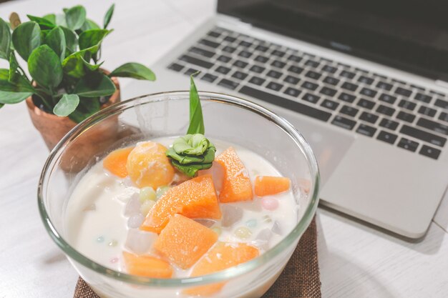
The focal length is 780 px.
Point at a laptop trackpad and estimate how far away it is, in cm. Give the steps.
Pixel: (324, 145)
Edge pixels: (290, 116), (338, 164)
Span in pixels = sqrt((338 - 290)^2 + (164 - 116)^2) = 68 px
Real span: about 5.7 cm
Depth = focal length * real span / span in pixels = 780 * 5.7 / 68 = 65.4 cm
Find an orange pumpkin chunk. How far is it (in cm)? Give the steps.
Pixel: (184, 204)
Edge pixels: (140, 226), (215, 191)
Span in pixels = sqrt((215 - 140)^2 + (226 - 191)^2) = 83 px
Real span: about 5.5 cm
Depth = focal length * real span / span in pixels = 780 * 5.5 / 83 = 51.7 cm
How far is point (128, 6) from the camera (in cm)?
86.2
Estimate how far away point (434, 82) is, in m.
0.73
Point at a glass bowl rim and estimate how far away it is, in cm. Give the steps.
Pixel: (194, 279)
Edge pixels: (37, 198), (318, 183)
Span in pixels = sqrt((318 - 37)^2 + (198 - 183)^2) = 281 px
Real span: about 17.5 cm
Depth = focal length * real span / span in pixels = 780 * 17.5 / 281 = 48.6 cm
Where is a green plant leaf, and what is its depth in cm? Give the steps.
Pixel: (195, 110)
Edge pixels: (192, 73), (197, 133)
Span in pixels = sqrt((197 - 192)^2 + (133 - 73)^2) = 60 px
Real span: about 4.4 cm
Depth = focal length * real span / span in pixels = 780 * 4.4 / 60 = 57.2 cm
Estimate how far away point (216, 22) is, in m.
0.82
